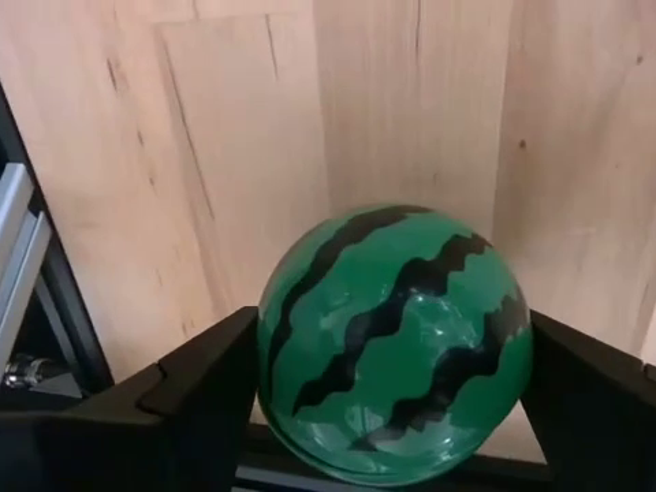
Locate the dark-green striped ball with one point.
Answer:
(392, 343)
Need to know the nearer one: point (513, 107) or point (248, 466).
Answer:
point (513, 107)
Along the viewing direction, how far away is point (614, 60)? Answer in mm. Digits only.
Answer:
92
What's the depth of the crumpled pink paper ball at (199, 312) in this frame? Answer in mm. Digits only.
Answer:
not in frame
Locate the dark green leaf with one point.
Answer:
no dark green leaf in this image
